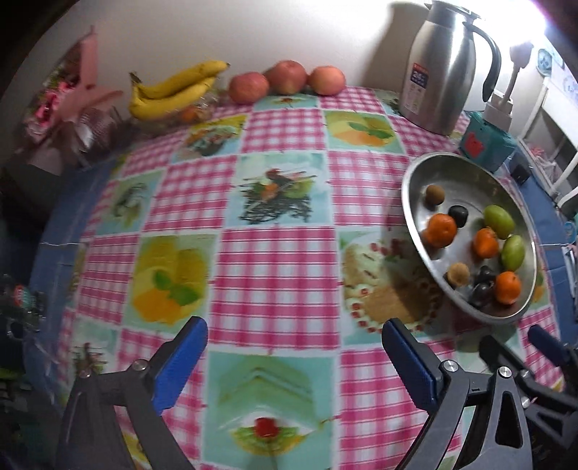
**How far from the camera would you say the spot at pixel (379, 272) is? Measure in centimetres. Just the number.**
20.9

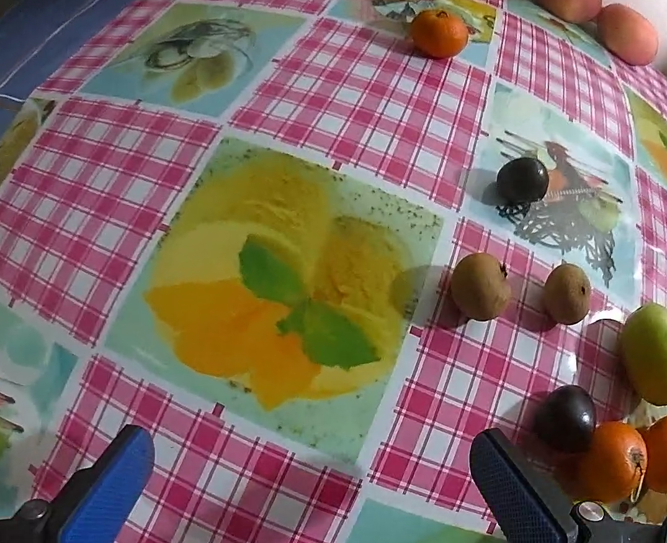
**How far from the camera would you say the spot at pixel (559, 502) is? Measure in centimetres. Just the number.**
6.5

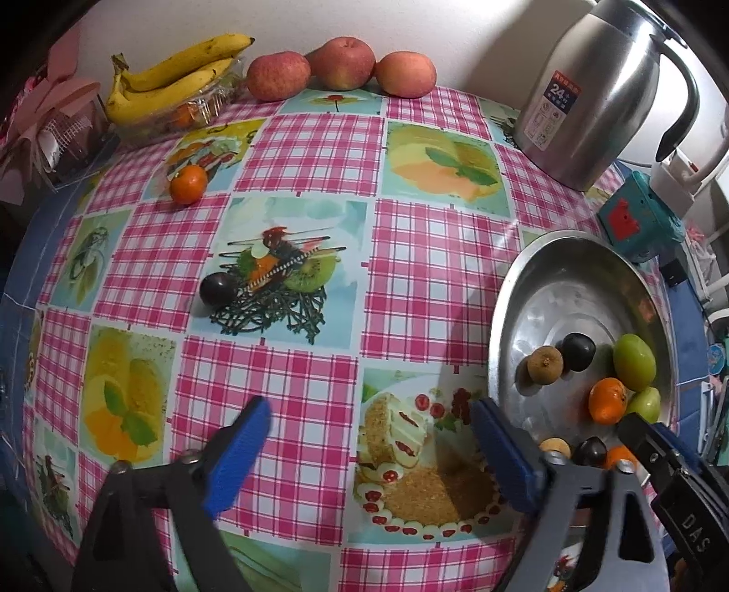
**How far from the camera would you say the spot at pixel (161, 217) is? Measure in centimetres. Just the number.**
19.3

